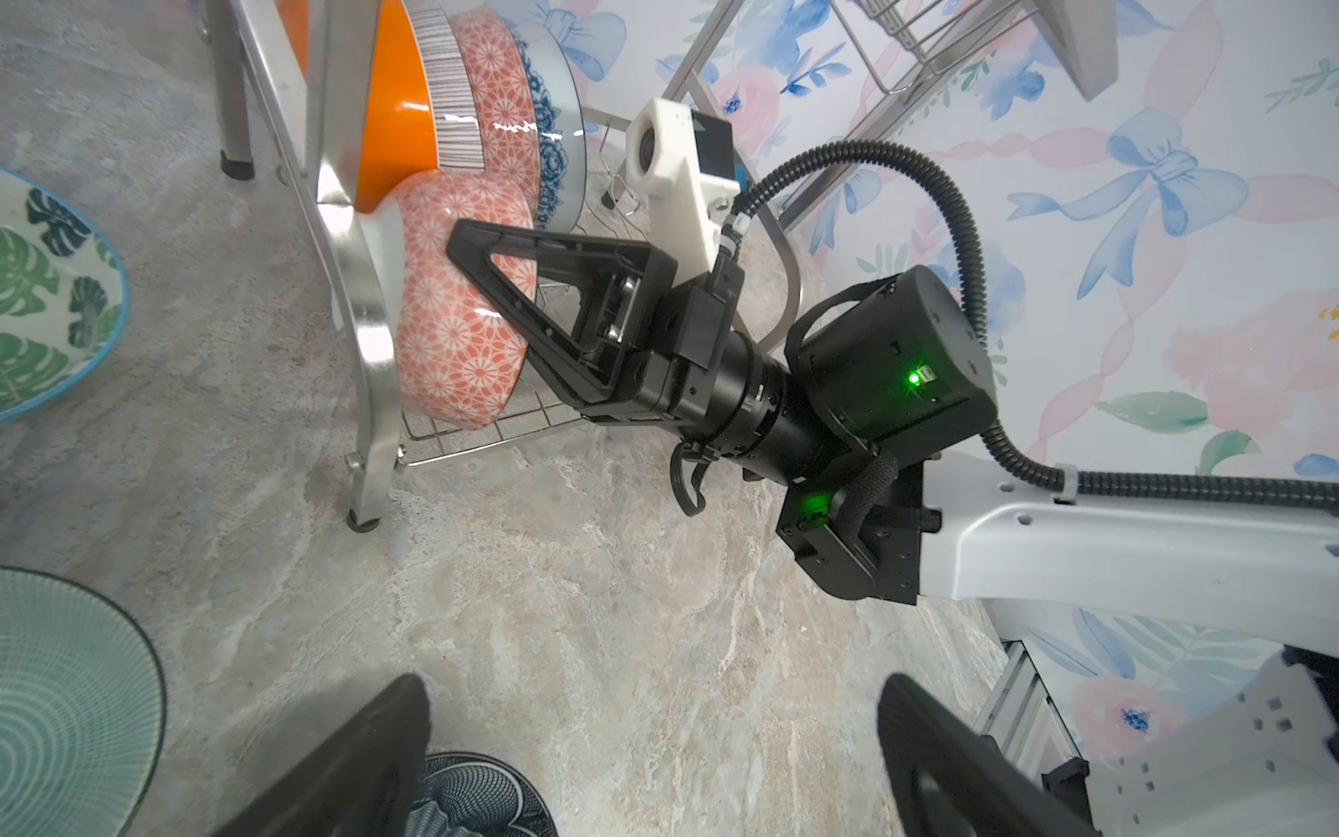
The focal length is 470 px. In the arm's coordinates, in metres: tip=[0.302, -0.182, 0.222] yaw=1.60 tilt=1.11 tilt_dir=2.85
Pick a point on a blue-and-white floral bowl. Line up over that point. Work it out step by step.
Blue-and-white floral bowl: pixel (557, 124)
Spot straight below the gripper: (430, 724)
Gap right in the image: about -0.025 m, after correcting for the viewing angle (in raw pixels, the point is right of the landing spot)
Gap up in the image: about 0.282 m
Image right, in the arm's axes = (cos(yaw), sin(yaw)) = (cos(1.60), sin(1.60)) = (-0.029, 1.000)
Image up, in the arm's axes = (-sin(yaw), cos(yaw)) = (-1.000, -0.029)
Move = gap right * image right + gap up * image up = -0.025 * (-0.029, 1.000) + 0.282 * (-1.000, -0.029) = (-0.281, -0.033) m
New position = tip + move = (0.302, -0.182) + (-0.281, -0.033) = (0.021, -0.215) m
Length of the move = sqrt((-0.281)^2 + (-0.033)^2) = 0.283 m
Lined up to begin with (within 0.02 m)? 0.283 >= 0.02, so no
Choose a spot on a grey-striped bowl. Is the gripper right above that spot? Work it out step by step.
Grey-striped bowl: pixel (457, 108)
Spot straight below the gripper: (430, 724)
Gap right in the image: about -0.074 m, after correcting for the viewing angle (in raw pixels, the point is right of the landing spot)
Gap up in the image: about 0.246 m
Image right, in the arm's axes = (cos(yaw), sin(yaw)) = (cos(1.60), sin(1.60)) = (-0.029, 1.000)
Image up, in the arm's axes = (-sin(yaw), cos(yaw)) = (-1.000, -0.029)
Move = gap right * image right + gap up * image up = -0.074 * (-0.029, 1.000) + 0.246 * (-1.000, -0.029) = (-0.244, -0.081) m
New position = tip + move = (0.302, -0.182) + (-0.244, -0.081) = (0.058, -0.263) m
Length of the move = sqrt((-0.244)^2 + (-0.081)^2) = 0.257 m
Lined up (within 0.02 m)? 0.257 >= 0.02, so no
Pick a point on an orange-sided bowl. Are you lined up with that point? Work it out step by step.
Orange-sided bowl: pixel (396, 108)
Spot straight below the gripper: (430, 724)
Gap right in the image: about -0.096 m
Gap up in the image: about 0.228 m
Image right, in the arm's axes = (cos(yaw), sin(yaw)) = (cos(1.60), sin(1.60)) = (-0.029, 1.000)
Image up, in the arm's axes = (-sin(yaw), cos(yaw)) = (-1.000, -0.029)
Move = gap right * image right + gap up * image up = -0.096 * (-0.029, 1.000) + 0.228 * (-1.000, -0.029) = (-0.225, -0.103) m
New position = tip + move = (0.302, -0.182) + (-0.225, -0.103) = (0.077, -0.285) m
Length of the move = sqrt((-0.225)^2 + (-0.103)^2) = 0.247 m
Lined up (within 0.02 m)? 0.247 >= 0.02, so no
